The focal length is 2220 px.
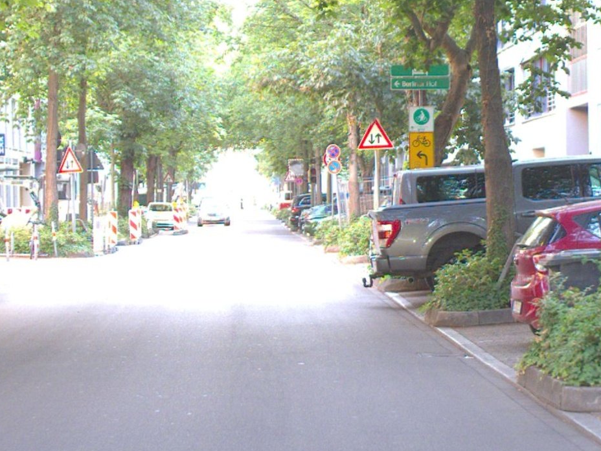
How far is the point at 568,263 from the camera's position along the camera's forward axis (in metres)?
19.9

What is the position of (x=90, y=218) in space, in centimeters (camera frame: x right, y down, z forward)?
(-694, -22, 7342)

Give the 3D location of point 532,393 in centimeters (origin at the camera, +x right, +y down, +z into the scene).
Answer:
(187, 135, 1794)

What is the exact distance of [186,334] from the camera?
25.2 m

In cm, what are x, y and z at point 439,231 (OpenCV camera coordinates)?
(198, 8, 3156)

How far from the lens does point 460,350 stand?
22.8m

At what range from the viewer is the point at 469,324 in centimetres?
2646

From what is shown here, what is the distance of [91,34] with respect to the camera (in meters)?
57.8

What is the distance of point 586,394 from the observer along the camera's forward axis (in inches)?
627

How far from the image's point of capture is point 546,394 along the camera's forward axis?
17863 millimetres

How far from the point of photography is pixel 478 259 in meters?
28.2

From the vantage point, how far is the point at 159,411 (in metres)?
16.2
